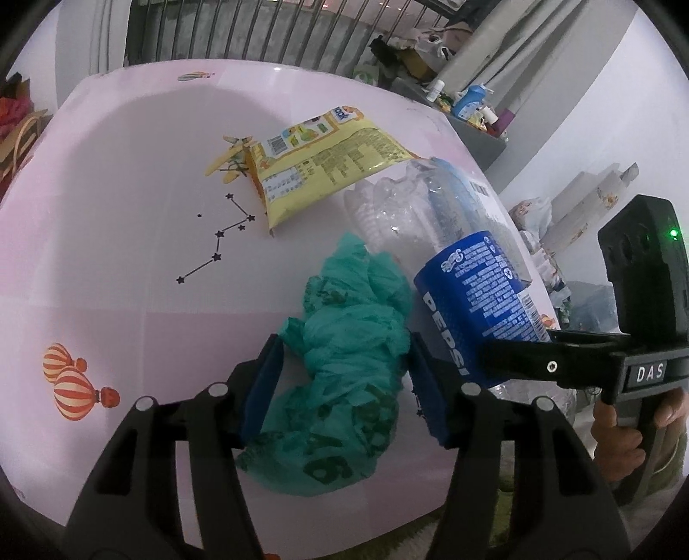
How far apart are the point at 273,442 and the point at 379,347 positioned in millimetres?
51

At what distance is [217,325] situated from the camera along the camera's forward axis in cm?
11.8

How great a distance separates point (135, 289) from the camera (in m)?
0.106

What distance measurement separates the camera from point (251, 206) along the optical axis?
0.540 ft

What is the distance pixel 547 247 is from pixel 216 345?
179.1 cm

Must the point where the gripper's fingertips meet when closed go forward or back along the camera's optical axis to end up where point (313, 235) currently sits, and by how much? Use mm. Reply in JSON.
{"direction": "forward", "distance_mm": 41}

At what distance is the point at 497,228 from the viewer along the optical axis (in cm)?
21.5

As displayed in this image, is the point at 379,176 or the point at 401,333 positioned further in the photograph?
the point at 379,176

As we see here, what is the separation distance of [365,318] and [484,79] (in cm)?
153.2

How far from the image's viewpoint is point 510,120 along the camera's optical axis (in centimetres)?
93.1

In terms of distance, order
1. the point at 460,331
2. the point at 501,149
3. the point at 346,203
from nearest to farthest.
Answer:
the point at 460,331, the point at 346,203, the point at 501,149

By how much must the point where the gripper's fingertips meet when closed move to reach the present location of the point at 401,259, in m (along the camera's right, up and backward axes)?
(0.039, 0.046, -0.053)

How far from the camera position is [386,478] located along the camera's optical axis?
10.3cm

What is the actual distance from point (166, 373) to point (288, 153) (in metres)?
0.156

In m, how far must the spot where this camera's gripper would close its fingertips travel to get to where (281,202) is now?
0.092

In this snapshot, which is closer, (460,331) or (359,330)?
(359,330)

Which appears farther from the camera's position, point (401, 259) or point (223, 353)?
point (401, 259)

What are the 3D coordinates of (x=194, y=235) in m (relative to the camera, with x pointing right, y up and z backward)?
(-0.091, 0.023, -0.137)

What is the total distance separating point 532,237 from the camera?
124.5cm

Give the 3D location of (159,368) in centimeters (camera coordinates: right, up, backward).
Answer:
(-8.7, -4.3, -9.4)

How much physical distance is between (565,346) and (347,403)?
10.2 cm

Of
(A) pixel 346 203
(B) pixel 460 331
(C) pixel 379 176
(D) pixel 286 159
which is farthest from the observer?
(C) pixel 379 176

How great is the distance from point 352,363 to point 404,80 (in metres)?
1.252

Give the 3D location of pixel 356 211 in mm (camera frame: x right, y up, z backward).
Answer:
(7, 48, -198)

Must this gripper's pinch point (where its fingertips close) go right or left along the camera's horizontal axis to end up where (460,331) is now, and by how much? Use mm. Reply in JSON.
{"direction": "right", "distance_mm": 61}

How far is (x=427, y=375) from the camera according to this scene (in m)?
0.081

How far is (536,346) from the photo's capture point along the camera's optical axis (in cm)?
9.7
